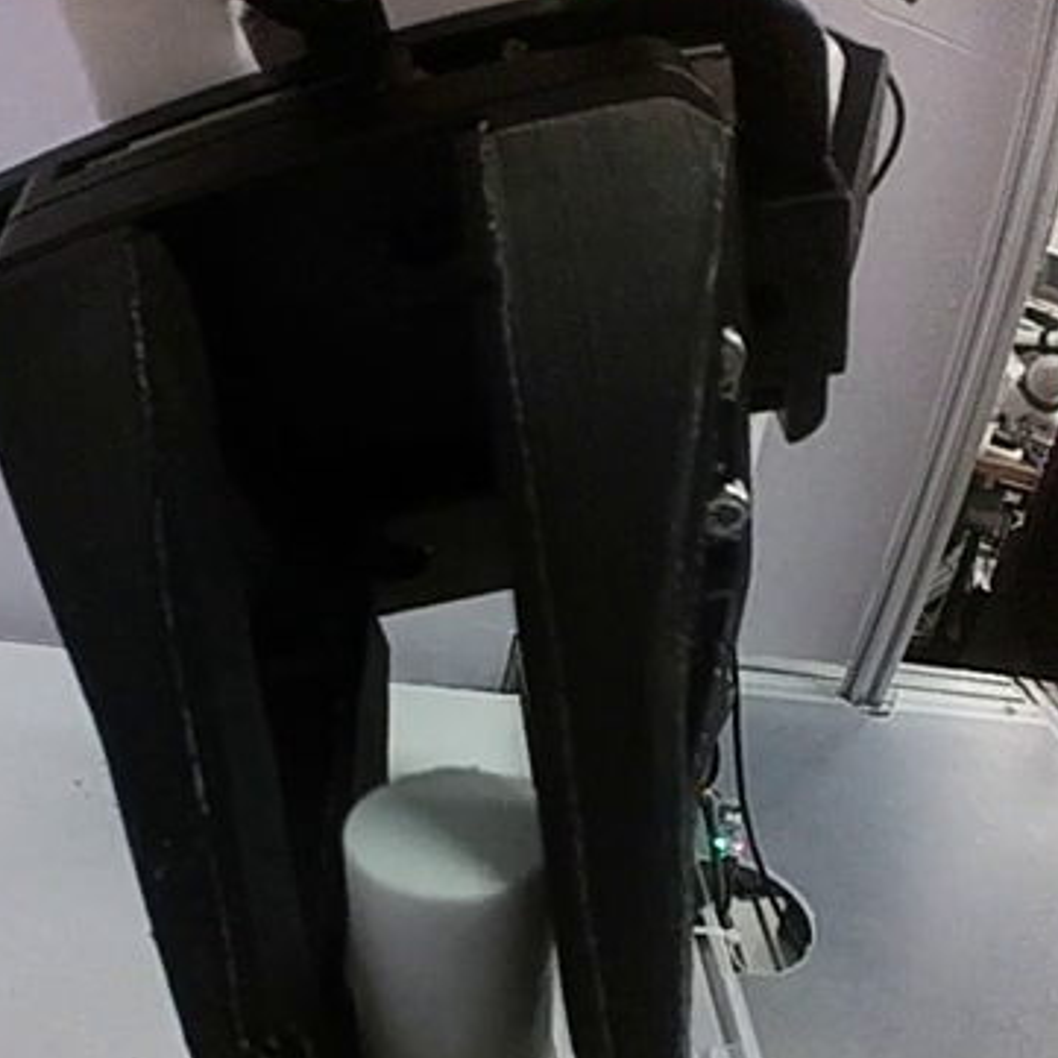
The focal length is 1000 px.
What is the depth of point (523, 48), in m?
0.087
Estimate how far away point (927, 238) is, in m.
0.632
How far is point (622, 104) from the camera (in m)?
0.073
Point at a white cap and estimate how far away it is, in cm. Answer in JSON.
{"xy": [446, 918], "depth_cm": 6.7}
